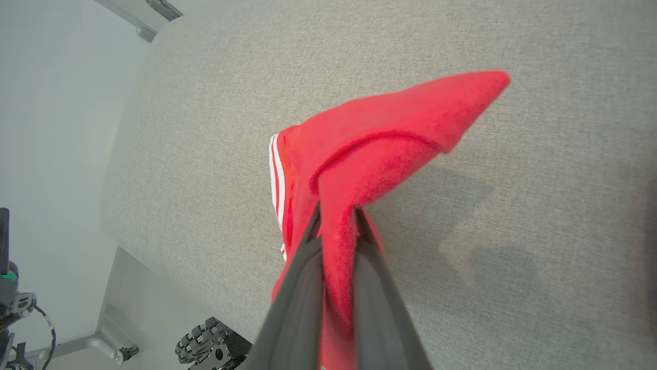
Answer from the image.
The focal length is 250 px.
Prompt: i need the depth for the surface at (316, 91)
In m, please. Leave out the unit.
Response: 0.297

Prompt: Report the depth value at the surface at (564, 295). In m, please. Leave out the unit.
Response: 0.176

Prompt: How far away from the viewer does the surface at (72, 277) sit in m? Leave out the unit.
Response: 0.764

